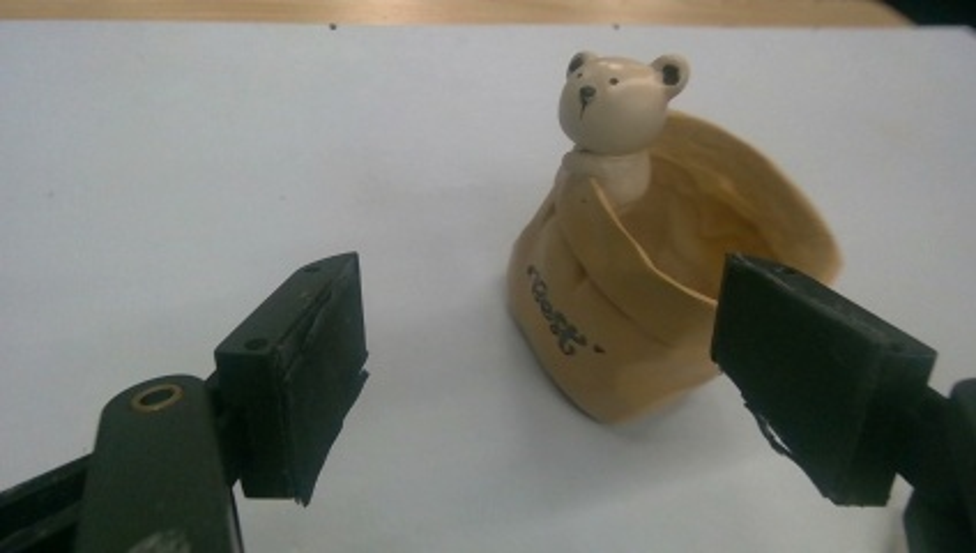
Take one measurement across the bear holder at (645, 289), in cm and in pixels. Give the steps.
True size: about 9.6 cm
Opposite edges: (514, 320), (740, 138)
Apparent size = sqrt((740 - 514)^2 + (320 - 138)^2) = 290 px
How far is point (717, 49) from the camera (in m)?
0.368
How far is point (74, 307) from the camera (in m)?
0.169
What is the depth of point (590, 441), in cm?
17.1
